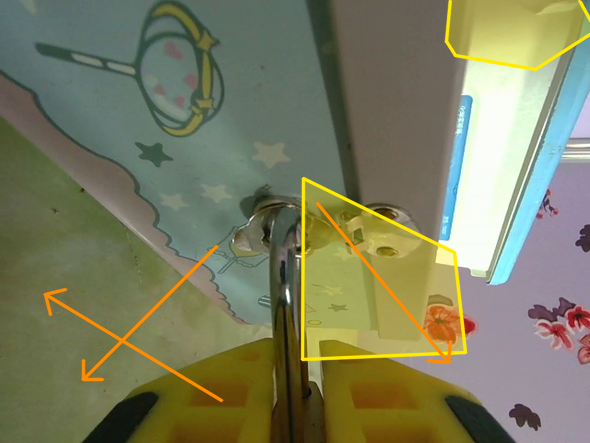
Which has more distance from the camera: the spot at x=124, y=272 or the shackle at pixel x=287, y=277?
the spot at x=124, y=272
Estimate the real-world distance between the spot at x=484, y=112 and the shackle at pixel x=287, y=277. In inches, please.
approximately 10.3 inches
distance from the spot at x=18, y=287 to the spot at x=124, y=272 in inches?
approximately 1.2 inches
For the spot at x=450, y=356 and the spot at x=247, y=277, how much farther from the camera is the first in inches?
approximately 19.8 inches
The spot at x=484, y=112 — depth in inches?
approximately 10.6 inches
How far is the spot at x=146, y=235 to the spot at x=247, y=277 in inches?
approximately 1.3 inches
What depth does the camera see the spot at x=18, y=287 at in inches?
approximately 3.0 inches
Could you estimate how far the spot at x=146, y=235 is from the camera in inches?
approximately 3.7 inches
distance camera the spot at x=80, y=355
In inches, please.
approximately 3.7 inches
